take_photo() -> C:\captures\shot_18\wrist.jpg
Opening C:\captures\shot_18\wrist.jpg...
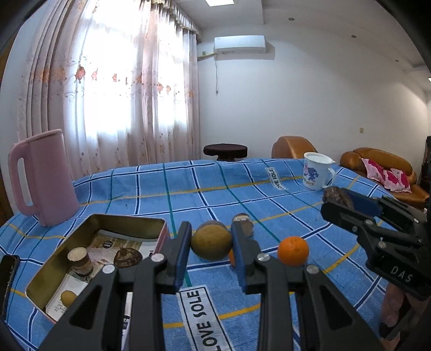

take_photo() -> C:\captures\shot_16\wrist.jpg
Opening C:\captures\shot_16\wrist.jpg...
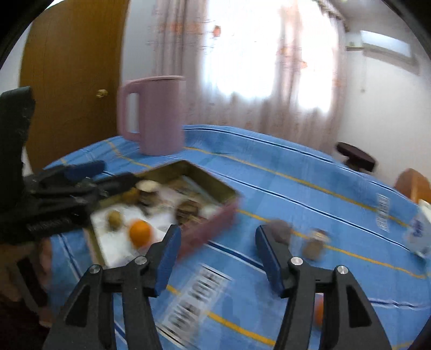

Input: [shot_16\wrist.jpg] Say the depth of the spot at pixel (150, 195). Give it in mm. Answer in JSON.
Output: {"value_mm": 241}
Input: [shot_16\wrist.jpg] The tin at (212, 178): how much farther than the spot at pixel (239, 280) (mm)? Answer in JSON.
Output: {"value_mm": 98}
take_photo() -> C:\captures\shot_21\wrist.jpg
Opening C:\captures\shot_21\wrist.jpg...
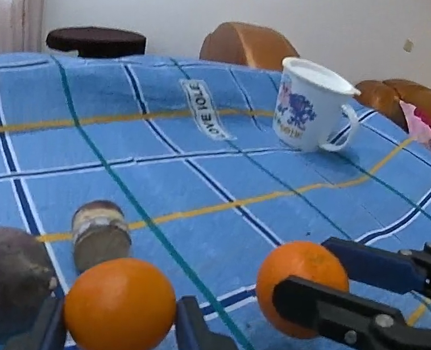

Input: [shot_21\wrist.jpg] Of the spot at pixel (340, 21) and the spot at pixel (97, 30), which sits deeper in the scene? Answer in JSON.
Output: {"value": "spot at pixel (340, 21)"}
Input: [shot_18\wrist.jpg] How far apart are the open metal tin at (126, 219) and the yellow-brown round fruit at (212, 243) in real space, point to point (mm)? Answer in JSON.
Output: {"value_mm": 188}
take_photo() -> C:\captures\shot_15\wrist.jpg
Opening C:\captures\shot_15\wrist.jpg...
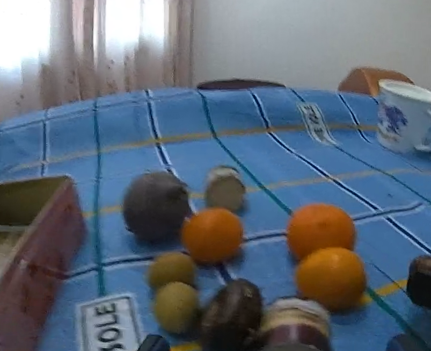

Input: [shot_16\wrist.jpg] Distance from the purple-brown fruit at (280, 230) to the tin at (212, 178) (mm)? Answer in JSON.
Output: {"value_mm": 132}
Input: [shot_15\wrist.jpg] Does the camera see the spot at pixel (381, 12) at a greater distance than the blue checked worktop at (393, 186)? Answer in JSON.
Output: {"value": true}
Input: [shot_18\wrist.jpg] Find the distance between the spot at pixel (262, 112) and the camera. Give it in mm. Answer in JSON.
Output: {"value_mm": 2284}
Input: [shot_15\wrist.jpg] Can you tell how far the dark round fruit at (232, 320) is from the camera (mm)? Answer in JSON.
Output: {"value_mm": 128}
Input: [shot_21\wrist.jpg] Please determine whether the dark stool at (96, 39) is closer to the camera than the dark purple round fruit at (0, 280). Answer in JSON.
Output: {"value": false}
